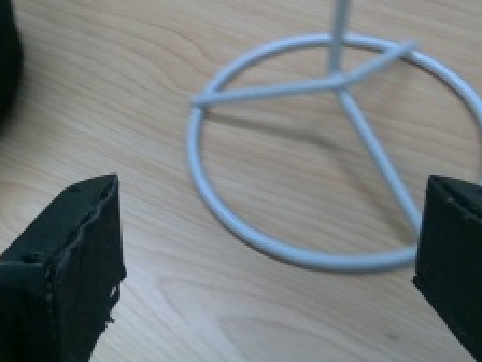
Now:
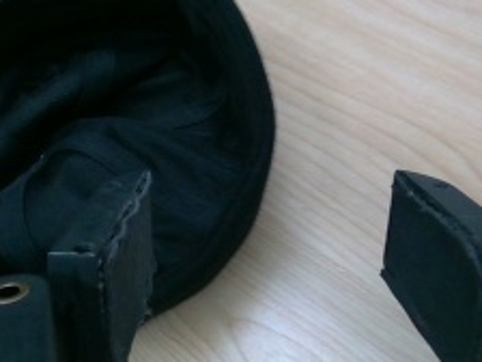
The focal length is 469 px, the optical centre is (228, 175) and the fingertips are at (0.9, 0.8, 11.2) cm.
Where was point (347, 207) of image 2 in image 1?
[99, 93]
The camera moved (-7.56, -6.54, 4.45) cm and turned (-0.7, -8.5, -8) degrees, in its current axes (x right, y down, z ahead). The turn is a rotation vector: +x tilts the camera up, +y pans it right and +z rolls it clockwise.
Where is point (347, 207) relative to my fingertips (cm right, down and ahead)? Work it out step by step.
Match in image 1: (99, 93)
Lens distortion: small
With the camera's turn undone = (99, 93) rotated by (0.7, 8.5, 8) degrees = (184, 77)
Disparity in x = 184 - 347 = -163 px
Pixels from centre = 184 - 228 = -44 px
Depth = (focal length * move right - pixels from centre * move ahead) / disparity = (469 * (-7.56) - (-44) * 4.45) / (-163) = (-3545.64 - (-195.8)) / (-163) = -3349.84 / (-163) = 20.6 cm
Right of the camera = (x - centre x) * depth / focal length = (347 - 228) * 20.6 / 469 = 5.2 cm
Down from the camera = (y - centre y) * depth / focal length = (207 - 175) * 20.6 / 469 = 1.4 cm
From the fingertips = (right, down, depth) - fingertips = (5.2, 1.4, 20.6) - (0.9, 0.8, 11.2) = (4.3, 0.6, 9.4) cm
Between the fingers? no
